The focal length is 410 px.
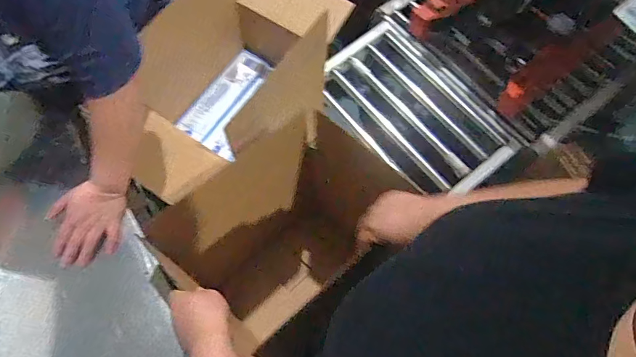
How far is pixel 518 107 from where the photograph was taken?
1224 millimetres

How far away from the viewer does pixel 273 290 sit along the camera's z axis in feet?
3.231

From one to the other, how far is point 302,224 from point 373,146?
1.102 feet

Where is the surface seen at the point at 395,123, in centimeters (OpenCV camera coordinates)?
(23.4, -16.6, 123.8)

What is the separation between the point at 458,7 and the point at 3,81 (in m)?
1.161

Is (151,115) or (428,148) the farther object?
(428,148)

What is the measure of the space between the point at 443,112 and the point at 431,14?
0.296 m

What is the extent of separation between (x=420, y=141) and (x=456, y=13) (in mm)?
412

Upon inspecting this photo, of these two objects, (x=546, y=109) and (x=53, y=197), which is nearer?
(x=53, y=197)

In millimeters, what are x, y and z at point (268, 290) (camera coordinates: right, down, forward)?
(-119, 269, 981)

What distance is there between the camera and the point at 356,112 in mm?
1252

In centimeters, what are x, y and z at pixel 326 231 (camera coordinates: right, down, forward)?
(2.2, 13.8, 105.5)

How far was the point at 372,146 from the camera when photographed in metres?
1.204

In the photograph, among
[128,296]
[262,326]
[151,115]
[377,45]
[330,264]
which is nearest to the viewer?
[128,296]

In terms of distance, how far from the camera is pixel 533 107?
122.4 centimetres

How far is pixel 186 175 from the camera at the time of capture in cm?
80.8

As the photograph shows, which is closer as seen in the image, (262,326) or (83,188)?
(83,188)

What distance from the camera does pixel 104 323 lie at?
0.656 m

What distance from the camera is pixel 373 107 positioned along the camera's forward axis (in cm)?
125.9

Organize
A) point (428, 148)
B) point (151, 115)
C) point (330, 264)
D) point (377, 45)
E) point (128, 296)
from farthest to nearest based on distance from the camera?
point (377, 45) → point (428, 148) → point (330, 264) → point (151, 115) → point (128, 296)

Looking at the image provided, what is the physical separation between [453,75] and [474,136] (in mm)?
226

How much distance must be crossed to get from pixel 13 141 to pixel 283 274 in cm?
65.1

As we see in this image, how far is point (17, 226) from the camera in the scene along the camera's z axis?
0.890m
